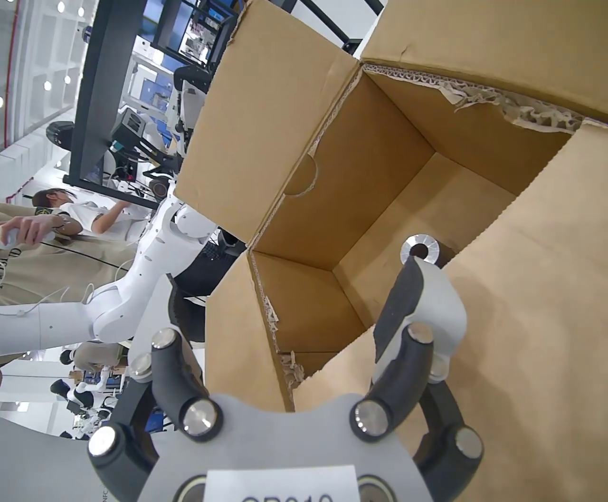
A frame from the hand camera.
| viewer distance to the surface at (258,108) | 23 cm |
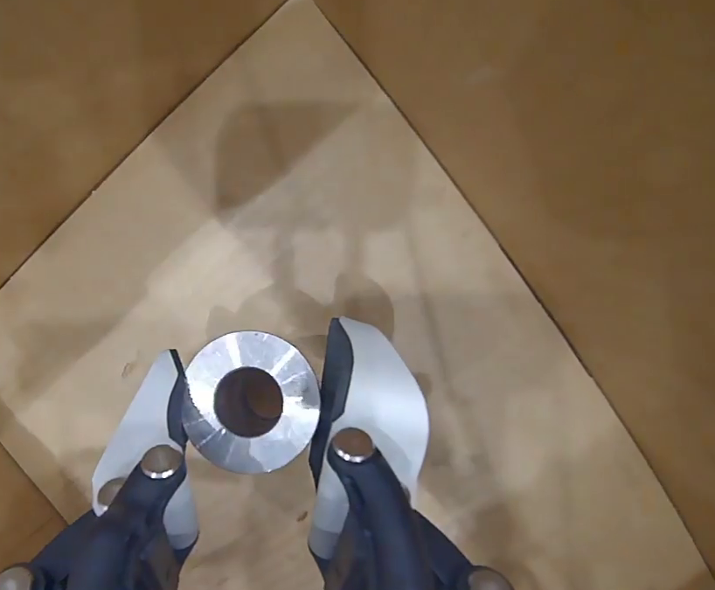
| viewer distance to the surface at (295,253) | 16 cm |
